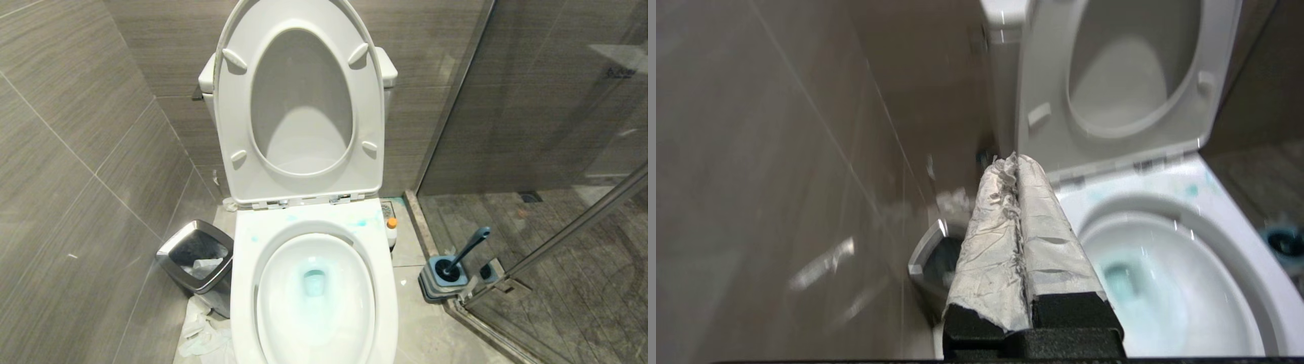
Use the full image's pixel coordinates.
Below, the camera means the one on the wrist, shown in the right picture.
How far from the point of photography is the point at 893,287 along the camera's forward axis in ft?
2.272

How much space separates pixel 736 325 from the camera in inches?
11.01

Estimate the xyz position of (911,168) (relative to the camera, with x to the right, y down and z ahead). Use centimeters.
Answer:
(-23.8, -6.9, 118.2)

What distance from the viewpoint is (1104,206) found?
65.6cm

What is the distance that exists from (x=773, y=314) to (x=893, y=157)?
674 millimetres

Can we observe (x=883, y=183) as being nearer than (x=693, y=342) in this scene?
No

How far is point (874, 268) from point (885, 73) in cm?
56.3

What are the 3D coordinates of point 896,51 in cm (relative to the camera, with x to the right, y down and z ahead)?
(-21.7, -36.6, 87.8)

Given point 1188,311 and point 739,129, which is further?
point 1188,311

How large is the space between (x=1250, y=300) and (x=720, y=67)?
83.2 cm

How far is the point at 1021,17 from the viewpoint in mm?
538

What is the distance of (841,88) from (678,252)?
0.482m

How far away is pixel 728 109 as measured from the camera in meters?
0.329

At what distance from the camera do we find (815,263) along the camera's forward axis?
0.426m

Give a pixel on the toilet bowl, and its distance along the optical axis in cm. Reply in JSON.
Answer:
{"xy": [1227, 228], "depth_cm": 59.4}

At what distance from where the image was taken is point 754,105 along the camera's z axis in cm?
37.0

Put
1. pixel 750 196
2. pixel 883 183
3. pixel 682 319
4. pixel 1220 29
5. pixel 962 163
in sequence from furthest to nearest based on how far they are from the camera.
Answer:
pixel 962 163 → pixel 883 183 → pixel 1220 29 → pixel 750 196 → pixel 682 319

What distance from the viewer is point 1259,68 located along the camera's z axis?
888 millimetres
